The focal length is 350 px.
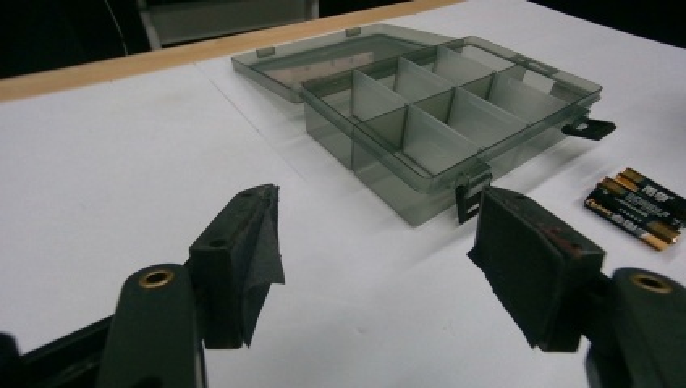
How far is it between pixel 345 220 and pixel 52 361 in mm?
168

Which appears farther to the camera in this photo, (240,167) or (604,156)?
(604,156)

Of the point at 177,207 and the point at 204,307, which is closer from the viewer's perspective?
the point at 204,307

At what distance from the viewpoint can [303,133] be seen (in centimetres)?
28.4

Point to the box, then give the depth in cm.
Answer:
(453, 105), 26.9 cm

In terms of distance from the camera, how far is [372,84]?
26.6 cm

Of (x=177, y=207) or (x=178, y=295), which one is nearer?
(x=178, y=295)

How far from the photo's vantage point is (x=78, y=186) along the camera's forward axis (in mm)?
230

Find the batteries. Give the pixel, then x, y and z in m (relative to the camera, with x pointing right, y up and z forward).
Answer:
(639, 209), at (0.184, -0.009, 0.216)

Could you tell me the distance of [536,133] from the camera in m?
0.232

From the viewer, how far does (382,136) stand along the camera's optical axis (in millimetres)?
243

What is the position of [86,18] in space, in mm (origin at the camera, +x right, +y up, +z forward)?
(-963, 660, 1305)

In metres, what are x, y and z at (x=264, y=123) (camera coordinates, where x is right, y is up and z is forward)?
(-0.066, 0.059, 0.292)

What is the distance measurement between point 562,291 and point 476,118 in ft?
0.688

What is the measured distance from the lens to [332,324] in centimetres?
16.9

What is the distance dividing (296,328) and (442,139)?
0.480 feet

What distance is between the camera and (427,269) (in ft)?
0.637

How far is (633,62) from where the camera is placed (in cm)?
41.2

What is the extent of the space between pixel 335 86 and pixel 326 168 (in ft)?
0.235
